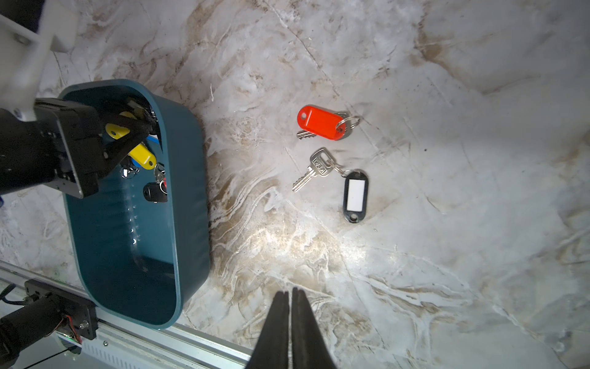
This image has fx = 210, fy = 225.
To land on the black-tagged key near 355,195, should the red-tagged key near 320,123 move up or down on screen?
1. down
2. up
1. down
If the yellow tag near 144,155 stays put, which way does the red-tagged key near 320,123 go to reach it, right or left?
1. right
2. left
2. left
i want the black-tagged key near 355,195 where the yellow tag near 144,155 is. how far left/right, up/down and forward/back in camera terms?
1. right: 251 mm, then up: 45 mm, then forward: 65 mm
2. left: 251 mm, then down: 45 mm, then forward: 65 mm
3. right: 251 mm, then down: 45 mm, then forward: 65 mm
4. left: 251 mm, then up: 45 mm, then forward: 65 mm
4. left: 251 mm, then up: 45 mm, then forward: 65 mm
